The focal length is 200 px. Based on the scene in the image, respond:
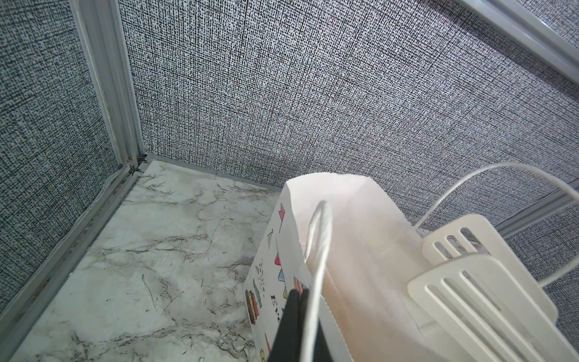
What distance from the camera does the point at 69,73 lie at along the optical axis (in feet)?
0.972

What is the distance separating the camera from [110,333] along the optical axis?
0.267 metres

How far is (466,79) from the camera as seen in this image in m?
0.407

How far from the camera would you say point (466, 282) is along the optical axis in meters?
0.148

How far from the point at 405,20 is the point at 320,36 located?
145 mm

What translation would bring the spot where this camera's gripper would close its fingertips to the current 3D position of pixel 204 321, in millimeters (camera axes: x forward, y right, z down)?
(215, -134, 146)

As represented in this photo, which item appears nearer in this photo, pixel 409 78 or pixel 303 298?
pixel 303 298

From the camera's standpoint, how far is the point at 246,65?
0.384 metres

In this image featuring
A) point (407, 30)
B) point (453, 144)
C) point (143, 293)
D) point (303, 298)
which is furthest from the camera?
point (453, 144)

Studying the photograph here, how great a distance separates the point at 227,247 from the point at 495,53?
61.6cm

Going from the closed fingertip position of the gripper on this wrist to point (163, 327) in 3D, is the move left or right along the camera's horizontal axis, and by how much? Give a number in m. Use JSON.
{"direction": "left", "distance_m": 0.184}

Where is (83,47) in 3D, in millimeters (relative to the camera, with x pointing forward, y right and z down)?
(304, -315, -194)

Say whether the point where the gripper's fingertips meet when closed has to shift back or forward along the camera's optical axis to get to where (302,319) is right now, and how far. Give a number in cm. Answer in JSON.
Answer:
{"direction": "back", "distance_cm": 2.1}

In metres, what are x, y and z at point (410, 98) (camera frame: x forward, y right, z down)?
(0.429, 0.253, -0.173)

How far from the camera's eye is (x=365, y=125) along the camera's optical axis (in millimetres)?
468

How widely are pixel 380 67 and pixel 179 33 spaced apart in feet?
1.205

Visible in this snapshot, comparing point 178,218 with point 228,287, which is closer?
point 228,287

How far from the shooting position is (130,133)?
1.375 feet

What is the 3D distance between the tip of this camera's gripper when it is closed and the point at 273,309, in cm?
11.5

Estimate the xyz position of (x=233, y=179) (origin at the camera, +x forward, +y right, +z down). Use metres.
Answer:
(0.513, -0.149, -0.014)

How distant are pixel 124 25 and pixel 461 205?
93.1 cm

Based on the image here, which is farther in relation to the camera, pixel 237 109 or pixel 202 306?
pixel 237 109

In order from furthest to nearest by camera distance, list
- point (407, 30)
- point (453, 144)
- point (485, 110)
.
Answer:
point (453, 144) > point (485, 110) > point (407, 30)

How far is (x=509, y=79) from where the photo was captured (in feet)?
1.341

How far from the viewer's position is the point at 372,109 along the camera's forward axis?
1.455ft

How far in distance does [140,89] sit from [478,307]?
0.573m

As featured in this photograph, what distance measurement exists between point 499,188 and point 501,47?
0.416 m
